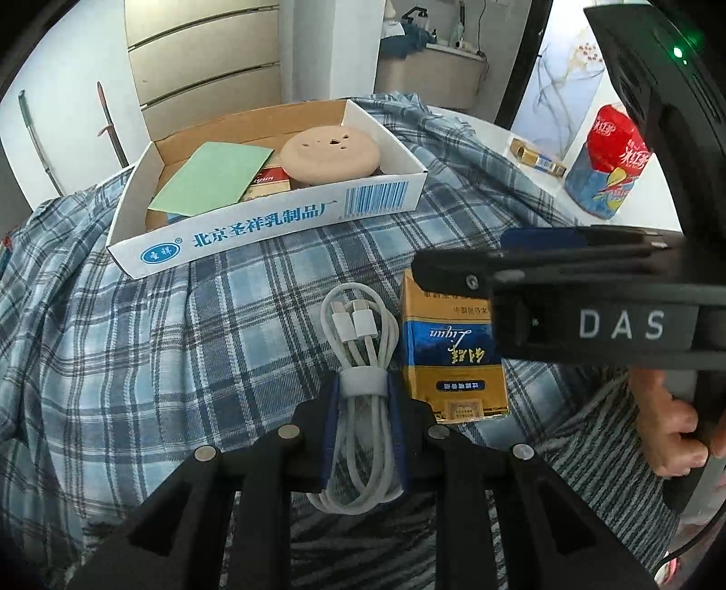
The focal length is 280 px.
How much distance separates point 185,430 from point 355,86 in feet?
4.647

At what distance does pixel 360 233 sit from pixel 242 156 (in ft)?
0.400

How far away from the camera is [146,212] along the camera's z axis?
195mm

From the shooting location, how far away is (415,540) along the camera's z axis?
0.290 feet

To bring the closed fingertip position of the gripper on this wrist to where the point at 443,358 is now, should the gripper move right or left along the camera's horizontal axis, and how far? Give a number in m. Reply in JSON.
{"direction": "right", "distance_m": 0.041}

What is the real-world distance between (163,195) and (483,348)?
23.8 cm

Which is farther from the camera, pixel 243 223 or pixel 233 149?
pixel 233 149

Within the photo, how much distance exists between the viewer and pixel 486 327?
0.143 m

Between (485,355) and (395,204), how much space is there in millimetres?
135

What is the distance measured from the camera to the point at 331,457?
7.3 cm

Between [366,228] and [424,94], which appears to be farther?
[424,94]

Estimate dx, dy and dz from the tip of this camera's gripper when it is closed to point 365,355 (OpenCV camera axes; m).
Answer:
(0.001, -0.011, 0.006)

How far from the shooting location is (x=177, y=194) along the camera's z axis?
0.161 m

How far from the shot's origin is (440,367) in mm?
132

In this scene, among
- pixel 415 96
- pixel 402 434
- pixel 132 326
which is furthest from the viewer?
pixel 415 96

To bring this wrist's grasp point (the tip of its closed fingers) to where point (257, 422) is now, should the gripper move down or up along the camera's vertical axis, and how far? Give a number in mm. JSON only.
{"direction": "down", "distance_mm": 25}

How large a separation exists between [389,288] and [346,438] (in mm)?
100

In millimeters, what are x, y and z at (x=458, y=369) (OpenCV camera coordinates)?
(48, 32, 131)

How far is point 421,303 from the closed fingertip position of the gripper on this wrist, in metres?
0.052

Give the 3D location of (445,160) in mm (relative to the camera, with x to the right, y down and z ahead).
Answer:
(92, -163, 271)

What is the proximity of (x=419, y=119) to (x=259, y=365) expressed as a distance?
29.2cm

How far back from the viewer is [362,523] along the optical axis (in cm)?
9.7

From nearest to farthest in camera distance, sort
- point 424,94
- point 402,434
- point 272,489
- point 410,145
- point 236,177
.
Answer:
point 272,489 < point 402,434 < point 236,177 < point 410,145 < point 424,94

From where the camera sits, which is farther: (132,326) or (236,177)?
(236,177)

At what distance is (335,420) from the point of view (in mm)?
89

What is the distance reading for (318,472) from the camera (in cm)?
6.4

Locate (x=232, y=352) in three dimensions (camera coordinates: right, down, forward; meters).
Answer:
(-0.075, 0.027, 0.146)
